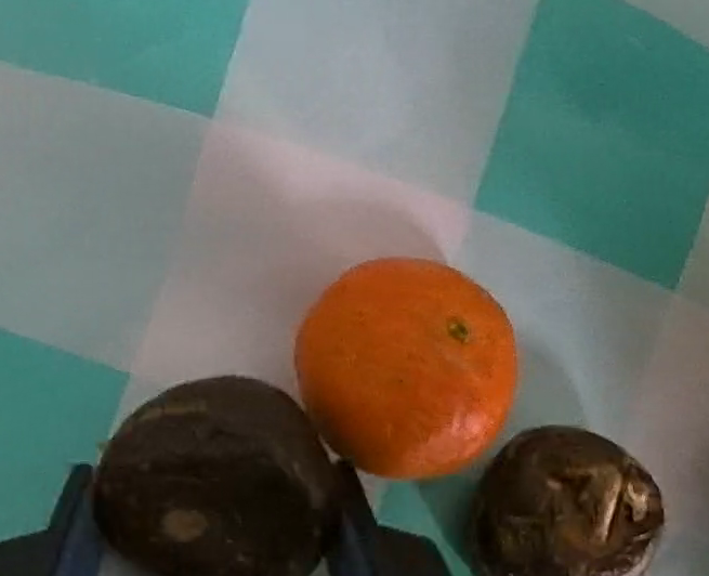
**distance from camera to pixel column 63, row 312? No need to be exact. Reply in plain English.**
Pixel column 63, row 312 has a depth from the camera of 11 cm.

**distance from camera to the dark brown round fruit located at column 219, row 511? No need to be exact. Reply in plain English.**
The dark brown round fruit located at column 219, row 511 has a depth from the camera of 10 cm.

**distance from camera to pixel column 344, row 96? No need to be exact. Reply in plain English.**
Pixel column 344, row 96 has a depth from the camera of 11 cm.

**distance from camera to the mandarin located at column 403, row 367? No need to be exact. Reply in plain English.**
The mandarin located at column 403, row 367 has a depth from the camera of 11 cm.

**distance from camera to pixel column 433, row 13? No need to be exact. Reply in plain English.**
Pixel column 433, row 13 has a depth from the camera of 11 cm.

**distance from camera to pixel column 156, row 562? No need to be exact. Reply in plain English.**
Pixel column 156, row 562 has a depth from the camera of 10 cm.

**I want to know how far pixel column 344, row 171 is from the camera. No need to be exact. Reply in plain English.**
As far as I can tell, pixel column 344, row 171 is 11 cm from the camera.

